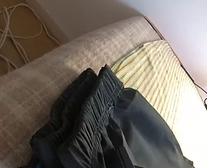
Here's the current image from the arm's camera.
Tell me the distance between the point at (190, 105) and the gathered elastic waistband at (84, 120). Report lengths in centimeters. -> 36.0
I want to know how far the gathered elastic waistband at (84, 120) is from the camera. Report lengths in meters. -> 0.108
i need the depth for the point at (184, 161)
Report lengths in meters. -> 0.219
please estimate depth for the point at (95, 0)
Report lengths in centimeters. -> 58.2
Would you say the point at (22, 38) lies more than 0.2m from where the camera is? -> Yes
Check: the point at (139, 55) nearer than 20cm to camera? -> No
